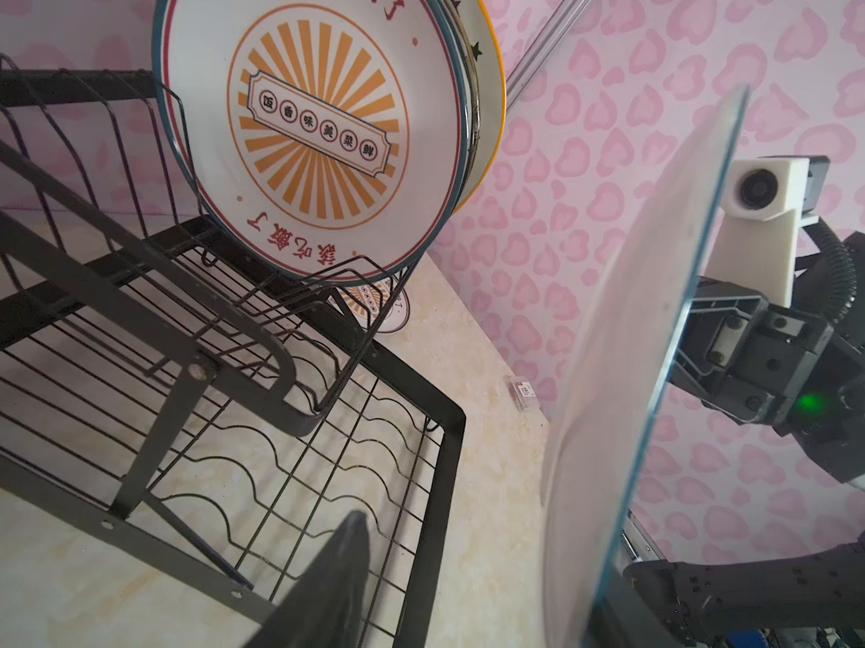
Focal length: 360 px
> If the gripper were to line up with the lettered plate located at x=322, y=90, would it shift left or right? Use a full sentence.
For alignment with the lettered plate located at x=322, y=90, the direction of travel is left.
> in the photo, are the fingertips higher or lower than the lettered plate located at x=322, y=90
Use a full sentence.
In the photo, the fingertips appear lower than the lettered plate located at x=322, y=90.
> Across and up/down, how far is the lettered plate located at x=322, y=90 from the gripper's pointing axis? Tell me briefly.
It's 8.3 cm to the left and 10.8 cm up.
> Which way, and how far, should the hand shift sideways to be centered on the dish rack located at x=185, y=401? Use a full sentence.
The left/right displacement of the dish rack located at x=185, y=401 relative to the tool tip is 12.3 cm to the left.
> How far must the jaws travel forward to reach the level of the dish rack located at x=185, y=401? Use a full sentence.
For the fingertips to be even with the dish rack located at x=185, y=401, the arm must advance 7.4 cm.
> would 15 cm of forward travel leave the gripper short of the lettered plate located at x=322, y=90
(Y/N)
Y
